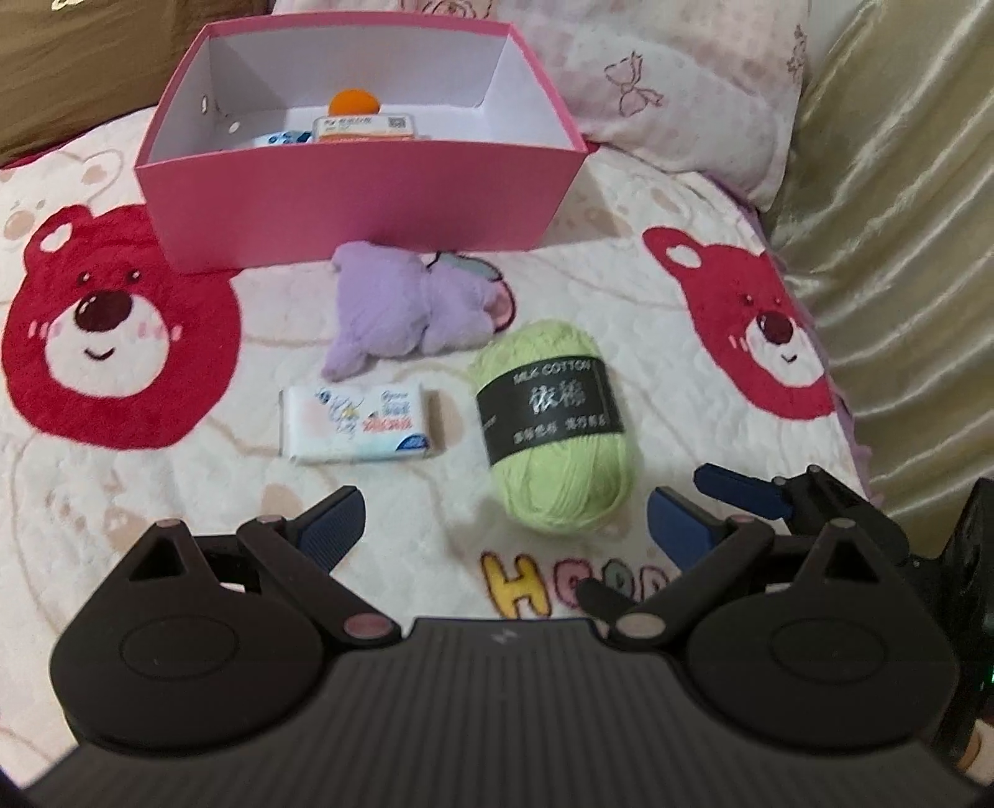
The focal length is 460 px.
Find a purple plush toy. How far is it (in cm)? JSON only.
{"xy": [395, 307], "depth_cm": 27.2}
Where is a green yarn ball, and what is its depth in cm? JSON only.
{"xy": [564, 486], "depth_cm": 21.5}
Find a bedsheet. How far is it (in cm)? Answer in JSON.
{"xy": [140, 405], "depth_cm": 22.3}
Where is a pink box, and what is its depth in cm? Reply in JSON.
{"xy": [491, 164], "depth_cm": 26.6}
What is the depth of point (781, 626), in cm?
5.2
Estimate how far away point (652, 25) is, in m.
0.369
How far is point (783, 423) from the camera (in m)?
0.357
